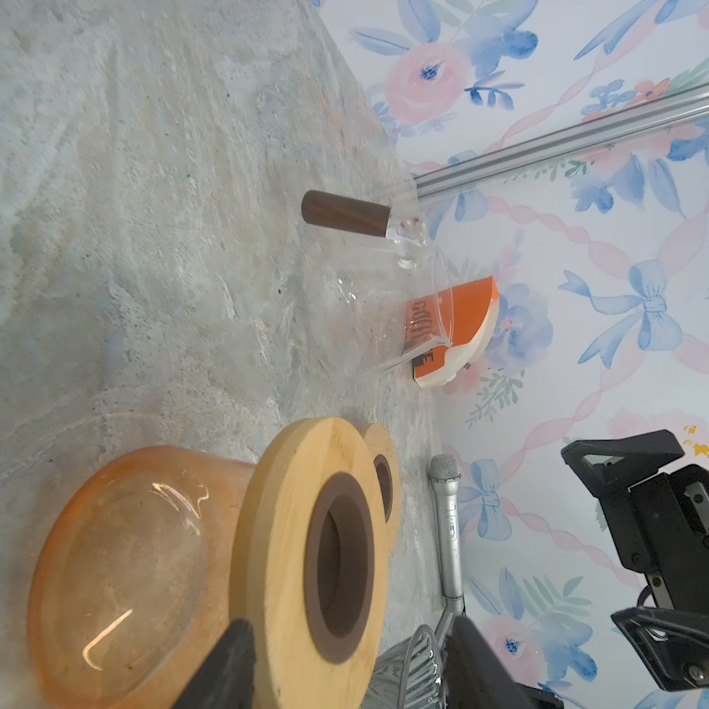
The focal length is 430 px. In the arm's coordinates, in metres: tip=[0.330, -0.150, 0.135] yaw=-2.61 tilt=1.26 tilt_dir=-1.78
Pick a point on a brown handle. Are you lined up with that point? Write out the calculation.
Brown handle: pixel (329, 210)
Spot straight below the gripper: (6, 609)
Gap right in the picture ≈ 0.132 m
Gap up in the picture ≈ 0.229 m
Picture right, in the arm's axes = (cos(yaw), sin(yaw)) = (cos(-2.61), sin(-2.61)) = (-0.862, -0.507)
Picture up, in the arm's axes = (-sin(yaw), cos(yaw)) = (0.507, -0.862)
Move = gap right · picture right + gap up · picture up = 0.132 · (-0.862, -0.507) + 0.229 · (0.507, -0.862) = (0.002, -0.264) m
Target = tip + move = (0.330, -0.150) + (0.002, -0.264) = (0.332, -0.414) m
Length of the move = √(0.002² + (-0.264)²) = 0.264 m
Lined up (within 0.02 m)? 0.264 ≥ 0.02, so no
